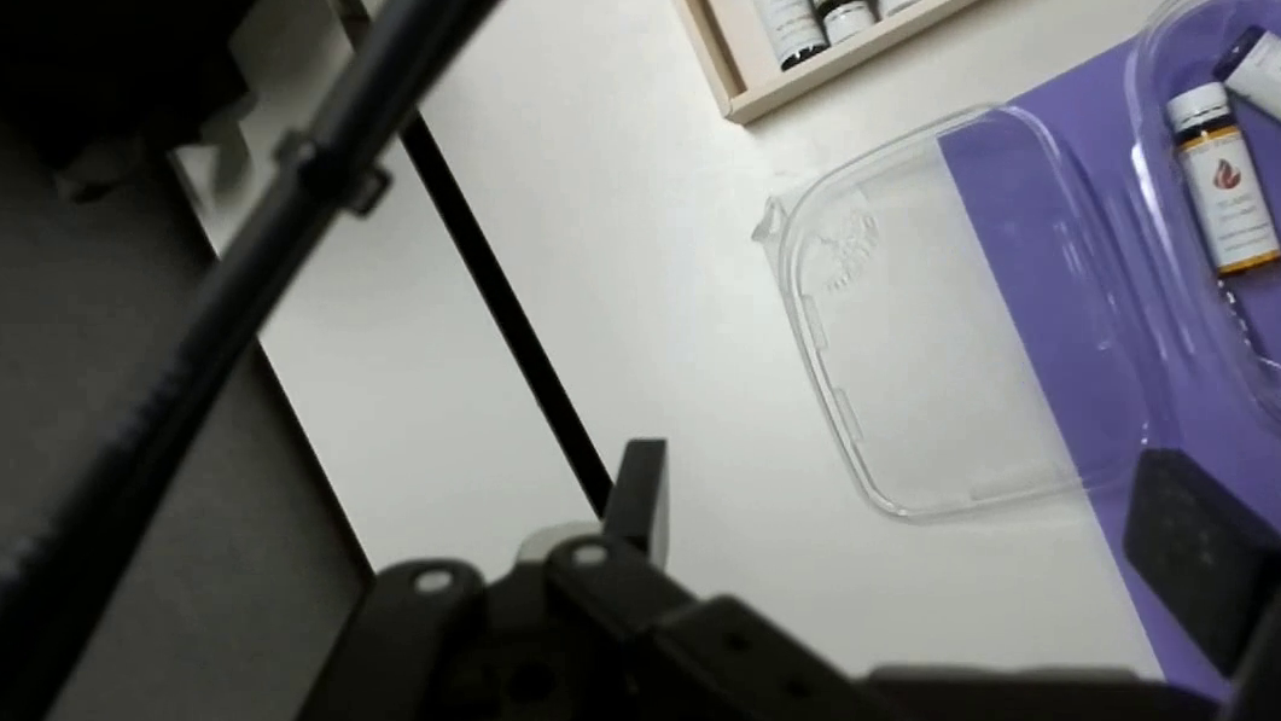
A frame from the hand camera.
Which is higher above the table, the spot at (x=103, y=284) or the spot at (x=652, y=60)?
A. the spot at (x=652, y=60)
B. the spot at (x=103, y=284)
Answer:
B. the spot at (x=103, y=284)
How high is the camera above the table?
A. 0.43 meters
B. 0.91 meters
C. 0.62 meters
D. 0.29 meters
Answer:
A. 0.43 meters
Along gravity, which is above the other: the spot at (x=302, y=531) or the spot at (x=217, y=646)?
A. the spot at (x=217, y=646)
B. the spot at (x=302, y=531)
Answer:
A. the spot at (x=217, y=646)
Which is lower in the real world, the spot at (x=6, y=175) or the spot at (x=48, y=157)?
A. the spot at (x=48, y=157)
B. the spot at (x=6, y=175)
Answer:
A. the spot at (x=48, y=157)
